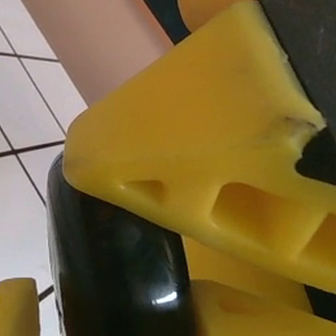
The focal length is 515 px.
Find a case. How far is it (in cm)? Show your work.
Pixel: (118, 307)
Edge pixels: (56, 294), (188, 276)
Apparent size = sqrt((188 - 56)^2 + (294 - 276)^2) = 133 px
True size: about 2.0 cm
Distance from the camera = focal length * true size / apparent size = 515 * 2.0 / 133 = 7.7 cm
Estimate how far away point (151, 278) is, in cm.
7.3
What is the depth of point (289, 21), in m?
0.078
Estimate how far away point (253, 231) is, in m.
0.073
